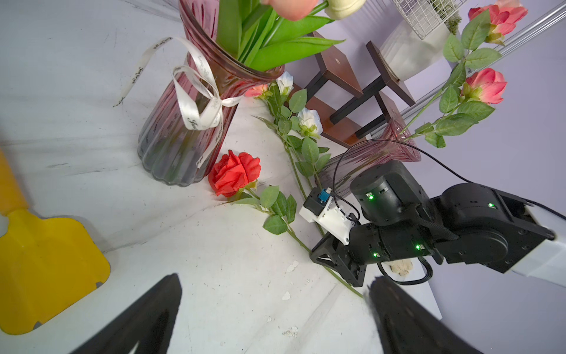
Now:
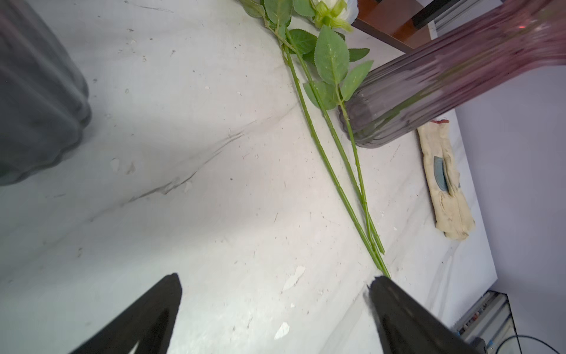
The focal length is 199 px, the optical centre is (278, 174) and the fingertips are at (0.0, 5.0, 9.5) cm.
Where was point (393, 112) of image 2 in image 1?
[345, 177]
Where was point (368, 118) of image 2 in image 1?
[331, 181]
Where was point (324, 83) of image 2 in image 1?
[306, 162]
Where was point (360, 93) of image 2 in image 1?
[325, 169]
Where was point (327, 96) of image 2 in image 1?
[308, 169]
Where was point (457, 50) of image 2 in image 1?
[369, 150]
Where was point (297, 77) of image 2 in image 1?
[292, 158]
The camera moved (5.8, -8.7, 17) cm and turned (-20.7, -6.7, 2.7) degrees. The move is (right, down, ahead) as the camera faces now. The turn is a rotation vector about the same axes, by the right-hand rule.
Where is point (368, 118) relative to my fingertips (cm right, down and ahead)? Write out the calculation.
Match in image 1: (331, 181)
Lens distortion: small, but non-square pixels can throw off triangulation
Depth ≈ 26.2 cm
Right of the camera ≈ 11.8 cm
Down from the camera ≈ -7.0 cm
From the fingertips = (right, down, depth) − fingertips = (11.8, -7.0, 26.2) − (0.0, 5.0, 9.5) = (11.8, -12.0, 16.7) cm
Would closing now pinch that exact spot? no
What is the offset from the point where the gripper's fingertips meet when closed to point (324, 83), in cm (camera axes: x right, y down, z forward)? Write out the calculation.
Match in image 1: (306, 162)
Lens distortion: small
Without the rotation = (306, 162) rotated by (20.7, 6.7, -2.7) degrees = (332, 81)
Shift in x = 332 − 324 = 8 px, too small to triangulate
Depth ≈ 26.5 cm
Right of the camera ≈ 6.2 cm
Down from the camera ≈ -11.4 cm
From the fingertips = (right, down, depth) − fingertips = (6.2, -11.4, 26.5) − (0.0, 5.0, 9.5) = (6.2, -16.4, 17.0) cm
Would closing now pinch that exact spot? no
